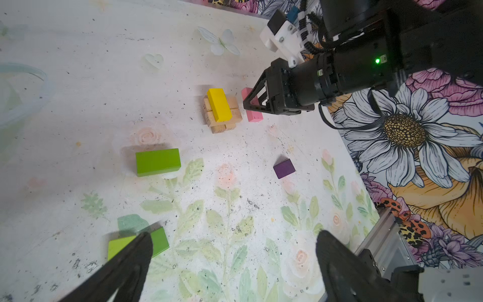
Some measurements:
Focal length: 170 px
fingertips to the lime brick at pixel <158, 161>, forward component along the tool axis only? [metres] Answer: 0.155
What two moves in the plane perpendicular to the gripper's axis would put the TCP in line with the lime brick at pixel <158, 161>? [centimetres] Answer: left: 11.2 / down: 4.6
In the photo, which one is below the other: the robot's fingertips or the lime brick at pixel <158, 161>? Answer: the robot's fingertips
